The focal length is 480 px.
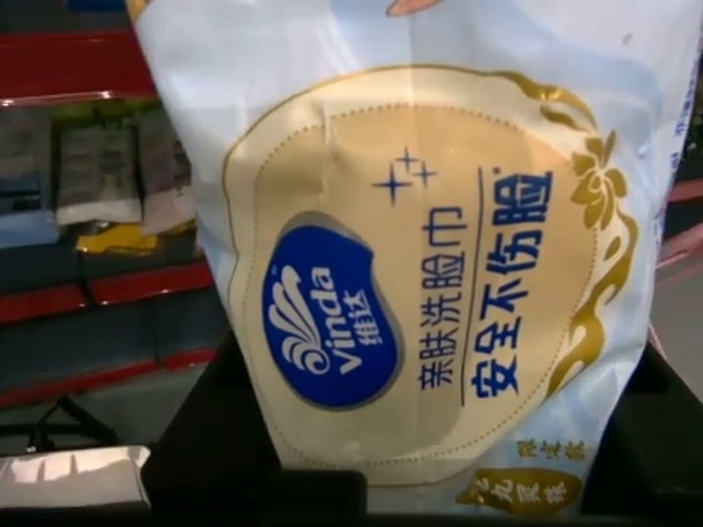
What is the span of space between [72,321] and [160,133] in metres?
0.528

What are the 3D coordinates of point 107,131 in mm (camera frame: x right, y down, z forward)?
(-331, -180, 674)

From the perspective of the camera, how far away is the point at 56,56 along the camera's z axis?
0.289 m

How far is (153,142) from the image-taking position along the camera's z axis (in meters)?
0.660

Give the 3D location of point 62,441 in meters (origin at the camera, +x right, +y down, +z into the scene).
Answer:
(-0.587, 0.363, 1.014)

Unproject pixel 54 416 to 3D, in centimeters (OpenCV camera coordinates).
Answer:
(-61.2, 31.7, 103.3)

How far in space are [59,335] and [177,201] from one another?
1.783ft

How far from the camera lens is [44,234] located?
25.28 inches

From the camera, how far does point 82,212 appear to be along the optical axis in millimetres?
639

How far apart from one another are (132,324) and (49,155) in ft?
1.461

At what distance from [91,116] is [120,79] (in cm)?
44.4

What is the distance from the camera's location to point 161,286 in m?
0.687

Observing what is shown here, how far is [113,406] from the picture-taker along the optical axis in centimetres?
105.3

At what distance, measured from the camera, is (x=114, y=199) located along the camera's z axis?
0.644 metres

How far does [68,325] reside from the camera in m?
0.984

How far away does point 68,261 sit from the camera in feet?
2.151

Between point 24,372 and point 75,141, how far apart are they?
0.544 m
